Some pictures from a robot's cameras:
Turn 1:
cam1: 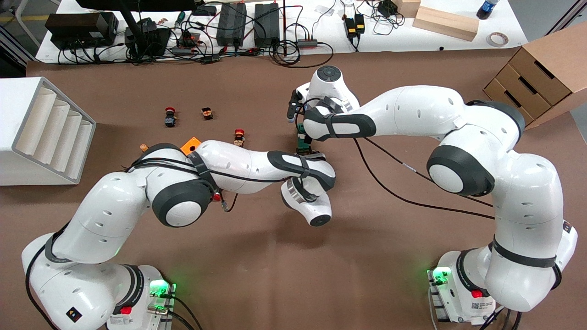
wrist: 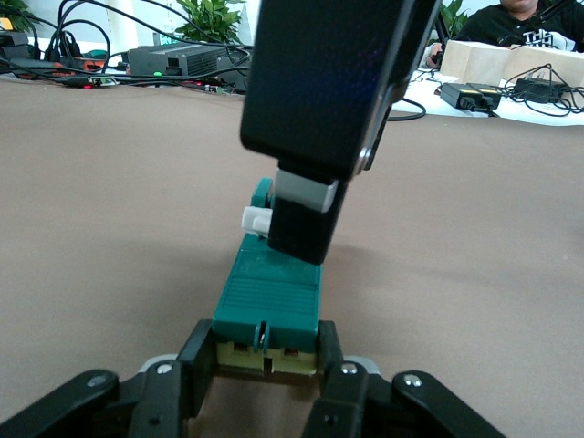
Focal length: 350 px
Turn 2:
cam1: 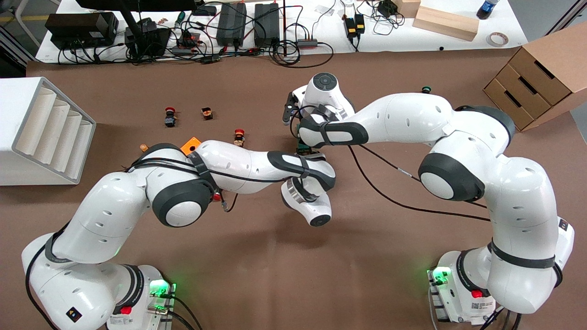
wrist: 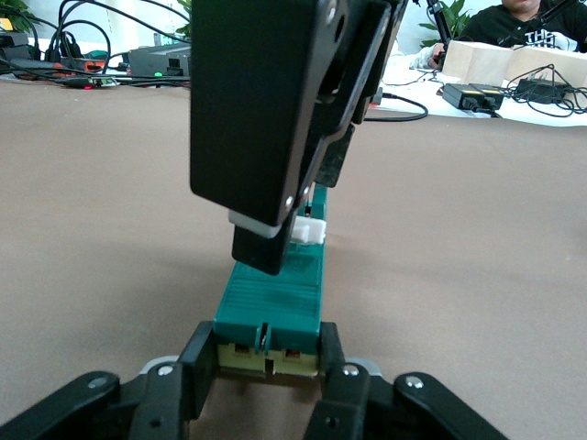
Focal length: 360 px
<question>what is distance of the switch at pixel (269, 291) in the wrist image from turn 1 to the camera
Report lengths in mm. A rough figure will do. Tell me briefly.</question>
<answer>Around 155 millimetres.</answer>
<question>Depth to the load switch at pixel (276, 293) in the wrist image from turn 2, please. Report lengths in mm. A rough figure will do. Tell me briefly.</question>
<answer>About 155 millimetres.</answer>
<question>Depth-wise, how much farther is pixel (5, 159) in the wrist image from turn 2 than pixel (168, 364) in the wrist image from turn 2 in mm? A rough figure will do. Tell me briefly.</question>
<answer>About 214 millimetres further away.</answer>
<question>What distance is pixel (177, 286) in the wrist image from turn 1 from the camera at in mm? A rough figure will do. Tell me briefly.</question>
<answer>Roughly 198 millimetres.</answer>
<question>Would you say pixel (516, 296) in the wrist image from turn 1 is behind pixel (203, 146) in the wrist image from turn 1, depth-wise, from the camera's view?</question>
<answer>nope</answer>
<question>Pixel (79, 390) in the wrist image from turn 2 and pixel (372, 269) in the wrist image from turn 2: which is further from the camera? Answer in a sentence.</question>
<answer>Pixel (372, 269) in the wrist image from turn 2 sits farther back.</answer>
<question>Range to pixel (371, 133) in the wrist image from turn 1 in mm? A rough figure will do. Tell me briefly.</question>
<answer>Around 114 millimetres.</answer>
